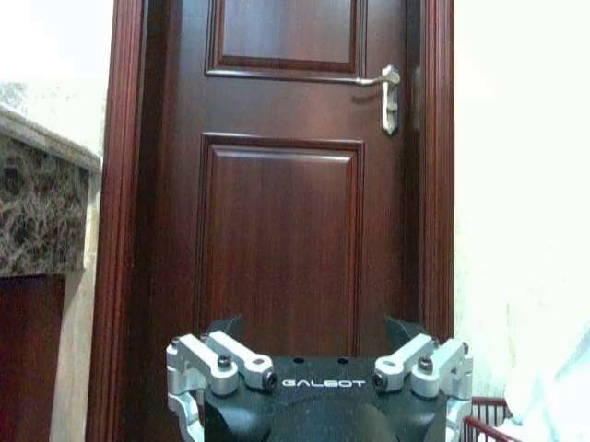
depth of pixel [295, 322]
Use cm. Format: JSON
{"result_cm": 81.3}
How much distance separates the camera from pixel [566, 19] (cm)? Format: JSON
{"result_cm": 74.2}
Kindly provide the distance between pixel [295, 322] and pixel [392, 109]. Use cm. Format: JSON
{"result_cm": 51.6}
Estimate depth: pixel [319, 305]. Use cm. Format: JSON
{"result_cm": 81.7}
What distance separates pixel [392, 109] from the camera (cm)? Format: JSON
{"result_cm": 83.0}
